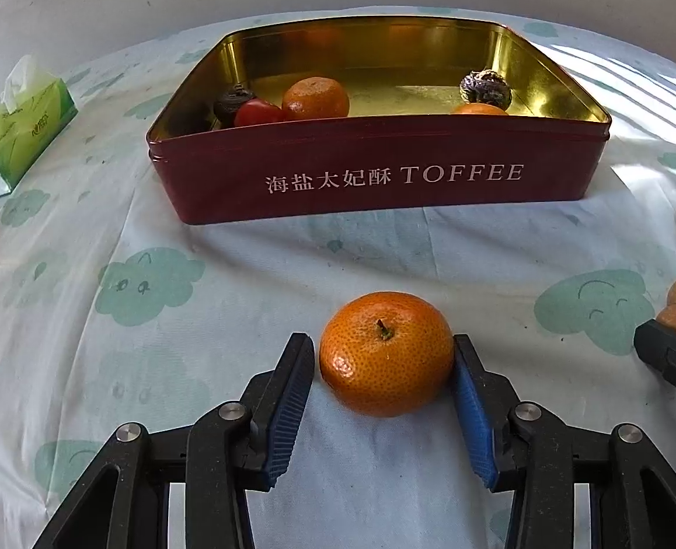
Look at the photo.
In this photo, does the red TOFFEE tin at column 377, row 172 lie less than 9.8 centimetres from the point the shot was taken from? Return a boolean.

false

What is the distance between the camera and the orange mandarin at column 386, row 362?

9.7 centimetres

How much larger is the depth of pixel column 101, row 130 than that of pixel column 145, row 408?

14.4 centimetres

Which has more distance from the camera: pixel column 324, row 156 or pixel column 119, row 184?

pixel column 119, row 184

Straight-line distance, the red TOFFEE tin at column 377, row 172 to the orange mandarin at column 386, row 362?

9.0 centimetres

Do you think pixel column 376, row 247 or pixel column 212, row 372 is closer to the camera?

pixel column 212, row 372

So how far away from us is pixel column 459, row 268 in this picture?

14.9 centimetres

